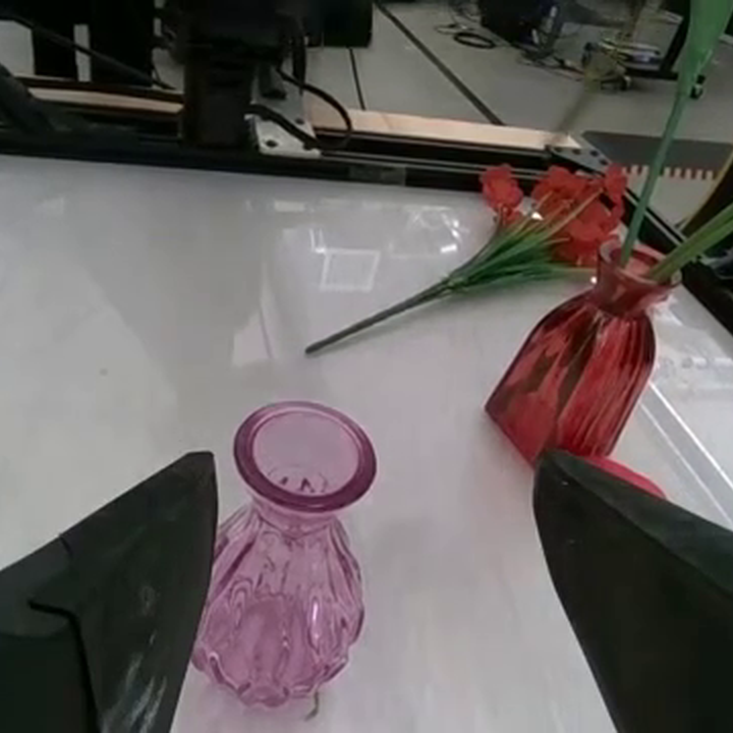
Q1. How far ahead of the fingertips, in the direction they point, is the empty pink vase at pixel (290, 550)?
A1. 0.058 m.

